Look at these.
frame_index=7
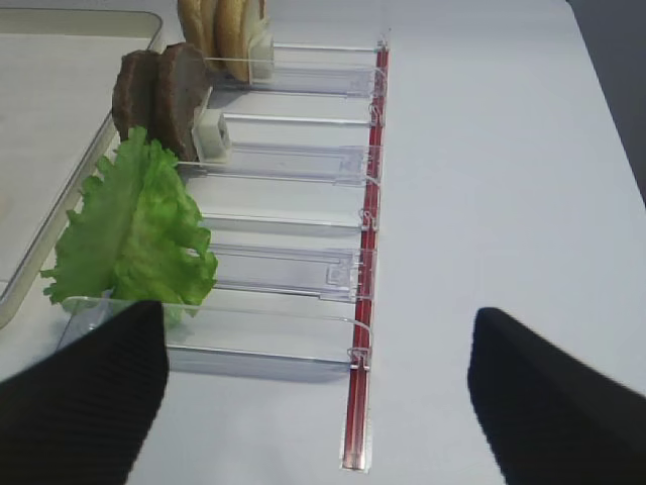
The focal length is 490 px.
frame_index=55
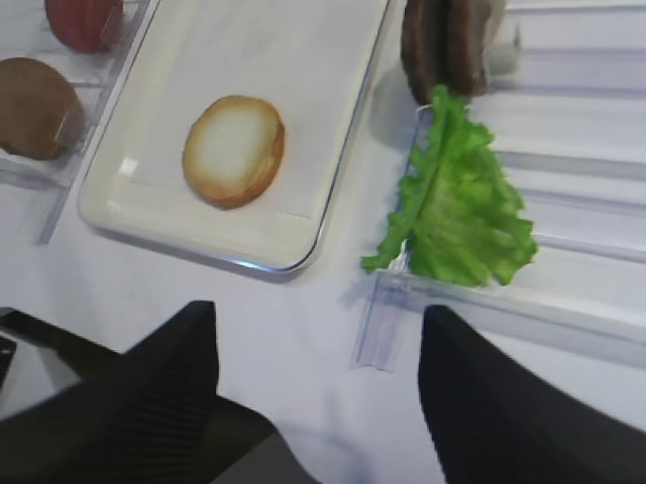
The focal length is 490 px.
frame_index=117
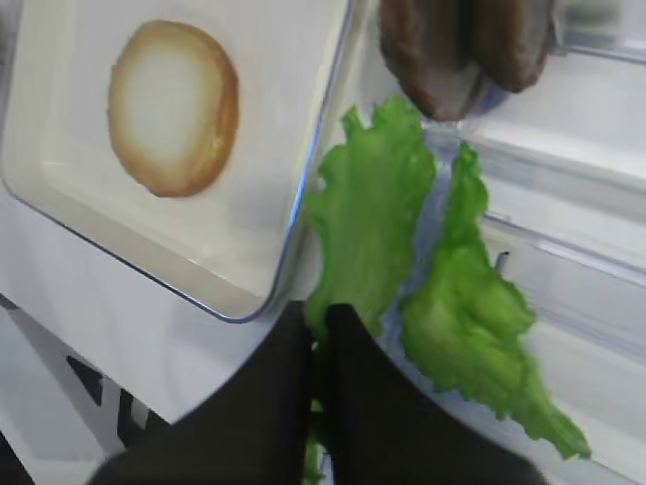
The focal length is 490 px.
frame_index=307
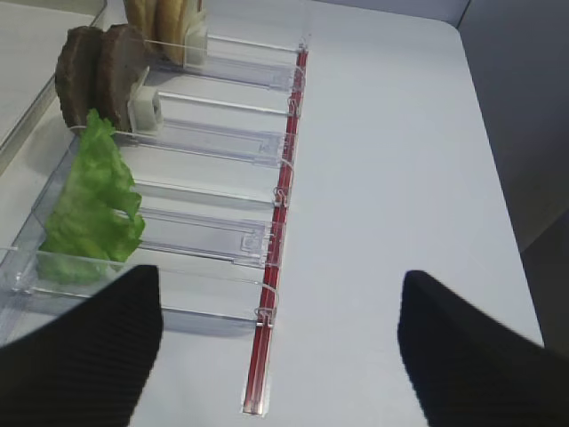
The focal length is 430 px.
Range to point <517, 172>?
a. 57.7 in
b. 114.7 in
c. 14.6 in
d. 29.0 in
d. 29.0 in

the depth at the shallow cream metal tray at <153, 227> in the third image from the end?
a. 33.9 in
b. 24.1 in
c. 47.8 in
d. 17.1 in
d. 17.1 in

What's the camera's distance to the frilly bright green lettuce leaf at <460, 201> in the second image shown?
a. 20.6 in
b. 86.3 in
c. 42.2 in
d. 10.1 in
d. 10.1 in

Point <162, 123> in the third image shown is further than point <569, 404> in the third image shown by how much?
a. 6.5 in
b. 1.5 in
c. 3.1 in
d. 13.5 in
c. 3.1 in

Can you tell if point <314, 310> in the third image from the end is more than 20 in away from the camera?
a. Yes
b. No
b. No

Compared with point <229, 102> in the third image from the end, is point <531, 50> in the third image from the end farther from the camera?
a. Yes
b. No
b. No

